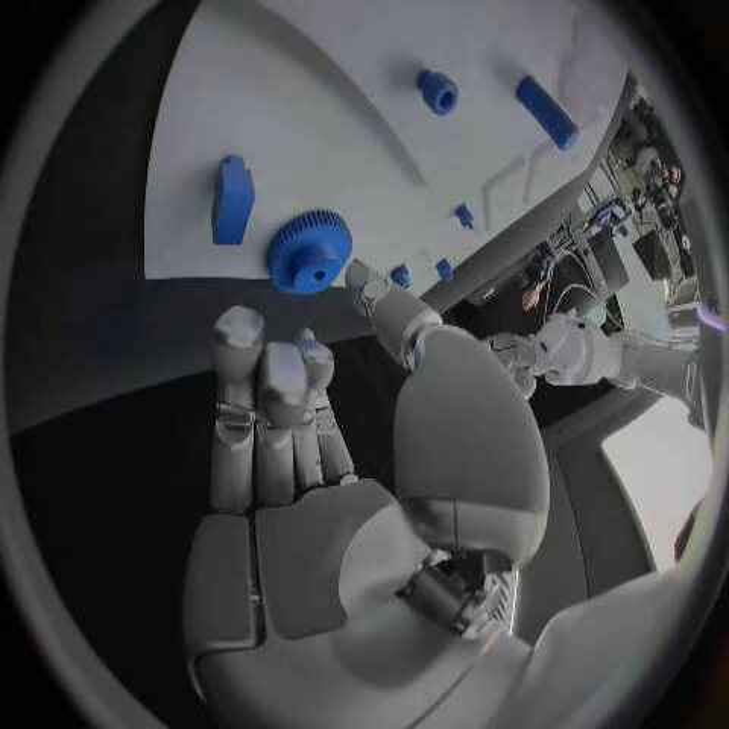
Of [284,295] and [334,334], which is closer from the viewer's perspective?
[284,295]

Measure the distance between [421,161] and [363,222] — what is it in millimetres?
57

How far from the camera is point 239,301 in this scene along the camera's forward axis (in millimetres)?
150

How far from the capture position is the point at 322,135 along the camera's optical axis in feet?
0.231

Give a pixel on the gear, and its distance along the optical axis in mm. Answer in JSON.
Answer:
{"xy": [310, 252], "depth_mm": 116}

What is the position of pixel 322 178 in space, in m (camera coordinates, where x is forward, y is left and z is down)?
(0.091, 0.019, -0.079)

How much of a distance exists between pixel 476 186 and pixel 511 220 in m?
0.162

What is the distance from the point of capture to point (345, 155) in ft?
0.277

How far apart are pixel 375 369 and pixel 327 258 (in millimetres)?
818

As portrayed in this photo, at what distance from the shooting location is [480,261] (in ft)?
1.256

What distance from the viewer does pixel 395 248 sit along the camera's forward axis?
0.621 ft

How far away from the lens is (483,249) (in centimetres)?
32.1

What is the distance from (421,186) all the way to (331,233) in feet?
0.244

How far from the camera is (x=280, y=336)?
247 mm

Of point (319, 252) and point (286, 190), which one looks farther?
point (319, 252)

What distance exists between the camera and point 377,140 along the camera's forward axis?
3.24 inches

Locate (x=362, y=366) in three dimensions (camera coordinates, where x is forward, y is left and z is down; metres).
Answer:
(0.873, -0.014, 0.011)

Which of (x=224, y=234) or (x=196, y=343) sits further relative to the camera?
(x=196, y=343)
